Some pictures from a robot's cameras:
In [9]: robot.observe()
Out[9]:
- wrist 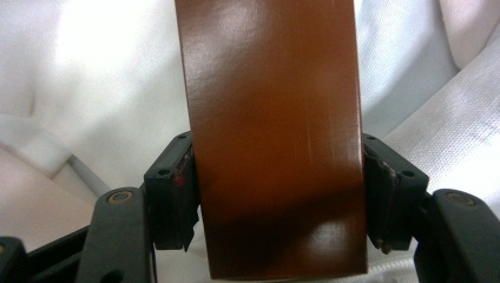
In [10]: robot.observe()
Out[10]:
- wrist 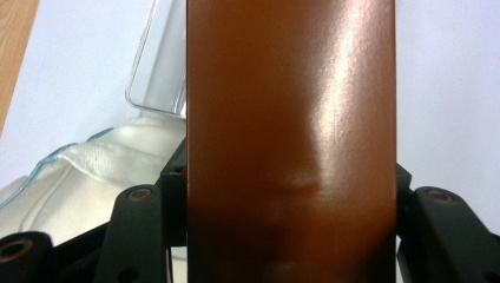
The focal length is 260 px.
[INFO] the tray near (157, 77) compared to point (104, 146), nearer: Point (104, 146)
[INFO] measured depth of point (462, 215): 0.064 m
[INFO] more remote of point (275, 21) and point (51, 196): Point (51, 196)
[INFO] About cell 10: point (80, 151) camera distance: 0.138 m
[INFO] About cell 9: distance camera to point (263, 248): 0.075 m
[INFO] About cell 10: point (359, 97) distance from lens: 0.068 m
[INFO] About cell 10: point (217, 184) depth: 0.070 m
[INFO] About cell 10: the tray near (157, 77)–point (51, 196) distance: 0.142 m
